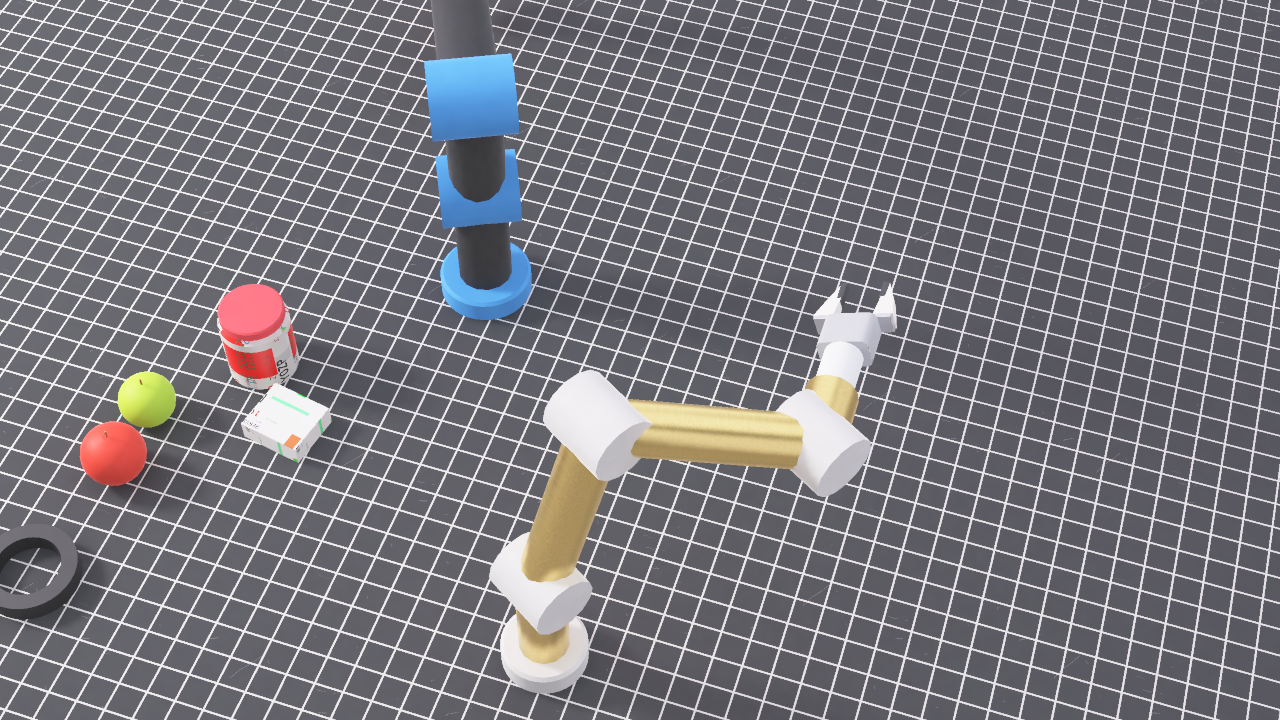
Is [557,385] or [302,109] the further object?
[302,109]

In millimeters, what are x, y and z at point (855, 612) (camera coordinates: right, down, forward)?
(247, 289, 2048)

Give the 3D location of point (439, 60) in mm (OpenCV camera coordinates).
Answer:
(-221, -330, 1971)

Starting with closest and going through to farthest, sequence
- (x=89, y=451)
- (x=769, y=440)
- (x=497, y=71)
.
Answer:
(x=769, y=440) → (x=497, y=71) → (x=89, y=451)

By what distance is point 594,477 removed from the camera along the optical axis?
1748 millimetres

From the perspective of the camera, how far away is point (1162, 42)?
2.63 m

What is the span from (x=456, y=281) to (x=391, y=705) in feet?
1.90

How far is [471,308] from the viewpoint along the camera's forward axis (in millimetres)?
2278

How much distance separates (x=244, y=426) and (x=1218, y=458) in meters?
1.19

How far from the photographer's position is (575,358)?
226.3 centimetres

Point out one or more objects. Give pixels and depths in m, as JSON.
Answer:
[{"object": "jar", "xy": [257, 336], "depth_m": 2.143}]

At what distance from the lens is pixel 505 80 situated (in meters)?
1.95

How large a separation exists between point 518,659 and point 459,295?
52.4 centimetres

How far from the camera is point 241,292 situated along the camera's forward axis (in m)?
2.18

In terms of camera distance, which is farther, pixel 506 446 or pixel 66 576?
pixel 506 446

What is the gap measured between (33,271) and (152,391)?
31.9cm

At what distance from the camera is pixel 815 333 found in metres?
2.29

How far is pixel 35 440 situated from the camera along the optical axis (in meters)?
2.18
